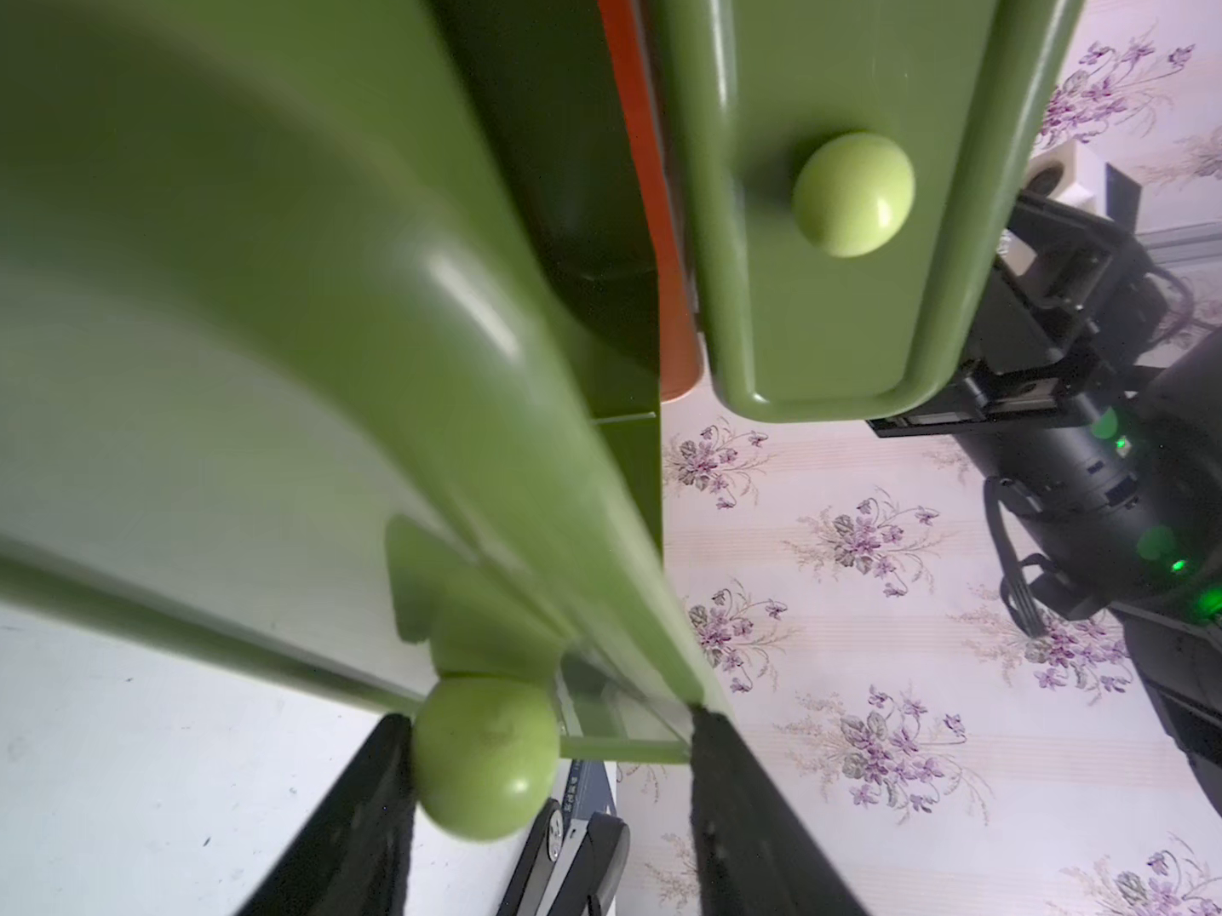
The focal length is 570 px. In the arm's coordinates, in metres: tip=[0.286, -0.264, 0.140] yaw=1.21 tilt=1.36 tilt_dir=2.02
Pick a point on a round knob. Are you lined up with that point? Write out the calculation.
Round knob: at (855, 185)
Where the gripper would land if lowered straight down: (27, 709)
Gap right in the image: about -0.002 m
Gap up in the image: about 0.090 m
Image right, in the arm's axes = (cos(yaw), sin(yaw)) = (cos(1.21), sin(1.21)) = (0.353, 0.936)
Image up, in the arm's axes = (-sin(yaw), cos(yaw)) = (-0.936, 0.353)
Move = gap right * image right + gap up * image up = -0.002 * (0.353, 0.936) + 0.090 * (-0.936, 0.353) = (-0.085, 0.030) m
Target = tip + move = (0.286, -0.264) + (-0.085, 0.030) = (0.201, -0.234) m
Length of the move = sqrt((-0.085)^2 + 0.030^2) = 0.090 m
Lined up (within 0.02 m)? 0.090 >= 0.02, so no
